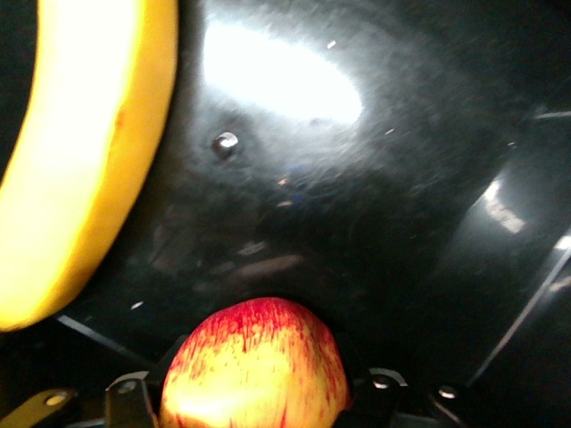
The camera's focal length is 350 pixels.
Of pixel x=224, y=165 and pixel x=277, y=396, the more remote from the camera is pixel x=224, y=165.
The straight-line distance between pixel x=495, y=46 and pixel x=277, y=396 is 15 cm.
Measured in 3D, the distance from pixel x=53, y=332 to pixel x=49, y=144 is 9 cm.
